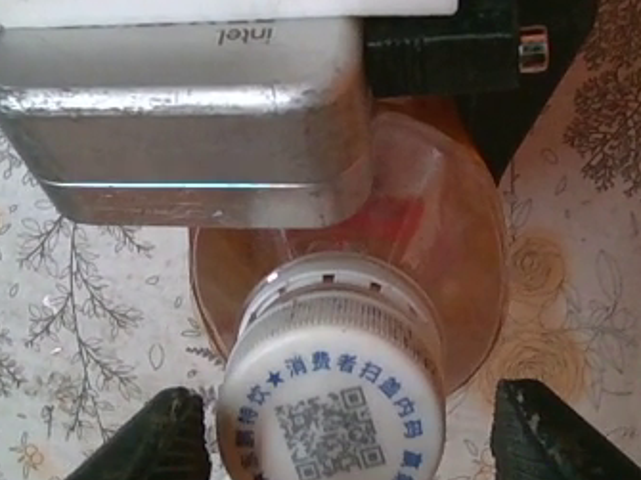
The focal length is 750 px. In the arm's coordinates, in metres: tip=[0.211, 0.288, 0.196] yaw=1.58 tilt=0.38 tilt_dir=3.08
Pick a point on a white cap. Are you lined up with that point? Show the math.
White cap: pixel (333, 398)
Going straight down, the gripper lands at: (349, 417)
Gap right in the image ≈ -0.002 m
Gap up in the image ≈ 0.005 m
Image right, in the arm's axes = (cos(yaw), sin(yaw)) = (cos(1.58), sin(1.58)) = (-0.009, 1.000)
Image up, in the arm's axes = (-sin(yaw), cos(yaw)) = (-1.000, -0.009)
Move = gap right × image right + gap up × image up = -0.002 × (-0.009, 1.000) + 0.005 × (-1.000, -0.009) = (-0.005, -0.002) m
Target = tip + move = (0.211, 0.288) + (-0.005, -0.002) = (0.206, 0.286) m
Distance to move = √((-0.005)² + (-0.002)²) = 0.005 m
Lined up (within 0.02 m)? 0.005 < 0.02, so yes
